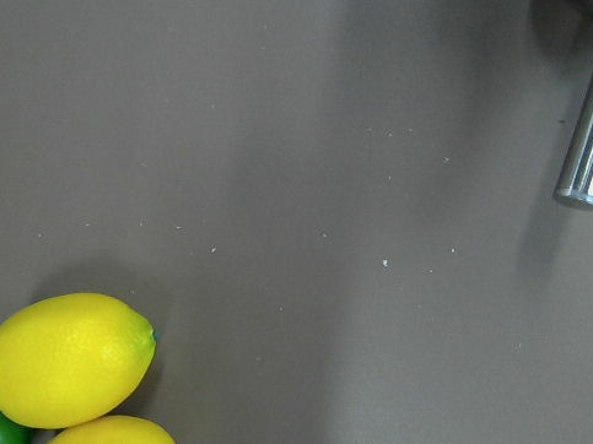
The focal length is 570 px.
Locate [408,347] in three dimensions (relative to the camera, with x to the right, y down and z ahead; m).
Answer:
(0.062, 0.070, 0.319)

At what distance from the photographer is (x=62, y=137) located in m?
0.341

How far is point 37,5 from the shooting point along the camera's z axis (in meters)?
0.342

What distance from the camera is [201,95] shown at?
330 millimetres

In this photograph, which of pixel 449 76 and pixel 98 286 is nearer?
pixel 449 76

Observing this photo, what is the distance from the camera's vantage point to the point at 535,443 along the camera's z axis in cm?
31.1

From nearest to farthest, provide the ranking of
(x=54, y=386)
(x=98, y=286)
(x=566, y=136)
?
(x=54, y=386) → (x=566, y=136) → (x=98, y=286)

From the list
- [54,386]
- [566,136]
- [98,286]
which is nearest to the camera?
[54,386]

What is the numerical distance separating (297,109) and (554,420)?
22.0cm

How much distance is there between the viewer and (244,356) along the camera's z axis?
32.9 cm

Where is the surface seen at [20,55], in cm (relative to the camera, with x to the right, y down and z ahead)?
(-17.0, -10.3, 34.4)

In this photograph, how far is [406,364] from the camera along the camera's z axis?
319mm

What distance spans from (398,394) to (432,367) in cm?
2.4

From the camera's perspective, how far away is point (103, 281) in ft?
1.113

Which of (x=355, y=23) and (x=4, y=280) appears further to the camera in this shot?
(x=4, y=280)

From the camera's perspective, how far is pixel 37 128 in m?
0.343

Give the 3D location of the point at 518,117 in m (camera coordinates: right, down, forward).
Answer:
(0.121, -0.057, 0.310)

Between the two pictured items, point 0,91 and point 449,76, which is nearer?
point 449,76

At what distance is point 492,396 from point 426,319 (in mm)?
54

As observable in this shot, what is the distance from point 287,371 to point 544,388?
0.139 m

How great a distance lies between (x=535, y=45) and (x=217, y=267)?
21.6 centimetres

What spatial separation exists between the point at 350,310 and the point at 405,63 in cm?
14.3

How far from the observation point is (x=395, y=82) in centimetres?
31.7
